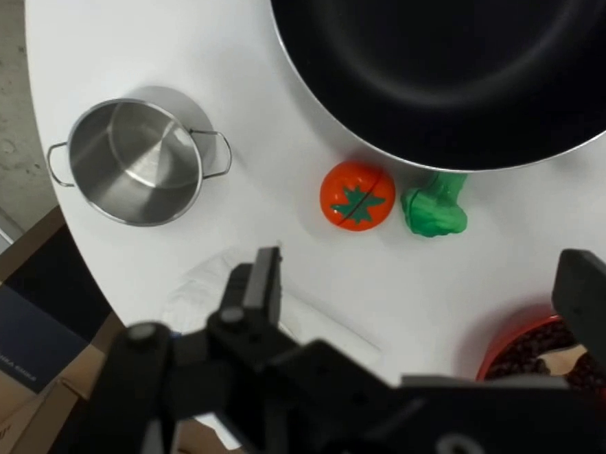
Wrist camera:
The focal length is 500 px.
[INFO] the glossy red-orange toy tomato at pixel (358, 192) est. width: 5.7 centimeters
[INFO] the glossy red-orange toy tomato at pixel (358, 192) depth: 37.9 centimeters
